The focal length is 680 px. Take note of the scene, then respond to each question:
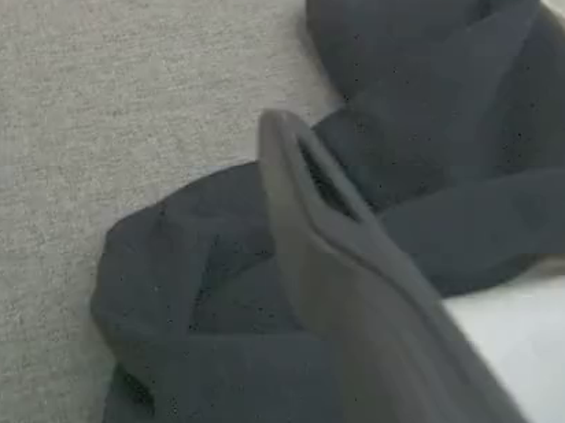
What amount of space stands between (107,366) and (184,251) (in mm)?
36

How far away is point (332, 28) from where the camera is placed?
0.243 metres

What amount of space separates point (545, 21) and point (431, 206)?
0.092 m

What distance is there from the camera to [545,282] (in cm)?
19.9

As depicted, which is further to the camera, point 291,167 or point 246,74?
point 246,74

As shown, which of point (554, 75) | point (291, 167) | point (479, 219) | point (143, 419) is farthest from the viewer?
point (554, 75)

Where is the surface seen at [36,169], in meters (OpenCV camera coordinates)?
(-0.072, -0.011, 0.194)

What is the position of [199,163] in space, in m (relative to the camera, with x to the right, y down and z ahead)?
(-0.025, -0.015, 0.213)

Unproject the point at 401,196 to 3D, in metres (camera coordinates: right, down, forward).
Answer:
(0.033, -0.005, 0.213)

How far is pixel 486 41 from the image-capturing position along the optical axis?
0.757ft

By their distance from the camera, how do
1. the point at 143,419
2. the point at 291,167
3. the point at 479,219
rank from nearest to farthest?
the point at 291,167 < the point at 143,419 < the point at 479,219

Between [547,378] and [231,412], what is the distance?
0.250 feet

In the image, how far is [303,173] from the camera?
104 millimetres

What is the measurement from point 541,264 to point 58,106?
0.468ft

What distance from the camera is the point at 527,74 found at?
0.772 feet

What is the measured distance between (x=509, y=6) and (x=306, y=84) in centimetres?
7.0

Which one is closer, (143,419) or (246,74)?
(143,419)

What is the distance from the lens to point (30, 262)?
18.0 centimetres

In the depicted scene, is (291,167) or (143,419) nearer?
(291,167)

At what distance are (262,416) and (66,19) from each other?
150 millimetres

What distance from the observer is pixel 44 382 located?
16.9 cm

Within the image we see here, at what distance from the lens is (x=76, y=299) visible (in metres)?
0.180

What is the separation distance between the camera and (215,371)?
0.489ft
